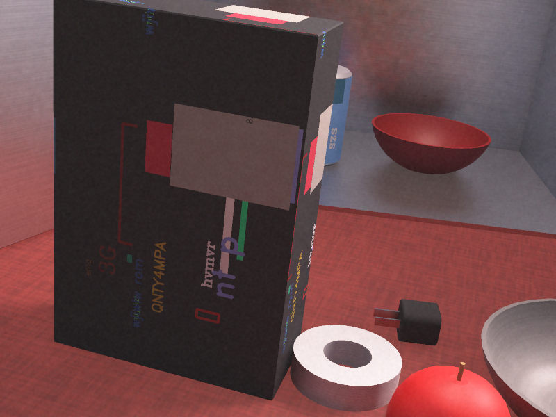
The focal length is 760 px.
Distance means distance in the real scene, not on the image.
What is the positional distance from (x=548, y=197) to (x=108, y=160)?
59.5 cm

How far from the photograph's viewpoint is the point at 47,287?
56.9 centimetres

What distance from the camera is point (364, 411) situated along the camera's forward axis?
47.0 centimetres

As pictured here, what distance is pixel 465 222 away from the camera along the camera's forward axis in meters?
0.771

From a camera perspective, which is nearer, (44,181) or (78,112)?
(78,112)

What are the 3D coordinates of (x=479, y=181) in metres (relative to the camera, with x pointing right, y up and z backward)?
(0.240, 0.033, -0.902)

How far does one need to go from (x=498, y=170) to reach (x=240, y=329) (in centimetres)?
58.7

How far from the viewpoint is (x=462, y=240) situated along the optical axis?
2.427 feet

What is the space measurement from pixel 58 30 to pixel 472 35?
689 mm

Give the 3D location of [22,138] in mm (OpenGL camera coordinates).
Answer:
(-202, 55, -600)

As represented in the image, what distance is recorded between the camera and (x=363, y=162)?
36.24 inches

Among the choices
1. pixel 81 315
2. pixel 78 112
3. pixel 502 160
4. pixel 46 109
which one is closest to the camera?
pixel 78 112

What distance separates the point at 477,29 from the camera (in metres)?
0.986

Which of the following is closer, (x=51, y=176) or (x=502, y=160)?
(x=51, y=176)

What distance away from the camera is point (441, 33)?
99.0cm

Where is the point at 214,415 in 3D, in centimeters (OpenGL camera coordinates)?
(-3.8, -12.3, -45.0)

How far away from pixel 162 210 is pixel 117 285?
6.3 cm

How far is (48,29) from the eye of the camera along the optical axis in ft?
1.938

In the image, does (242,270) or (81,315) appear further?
(81,315)

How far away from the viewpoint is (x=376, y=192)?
0.827m

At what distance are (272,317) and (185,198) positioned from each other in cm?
8.6

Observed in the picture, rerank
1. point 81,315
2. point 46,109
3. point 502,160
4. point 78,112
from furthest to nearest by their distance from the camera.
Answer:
point 502,160 → point 46,109 → point 81,315 → point 78,112

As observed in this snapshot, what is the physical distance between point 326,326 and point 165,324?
4.52 inches
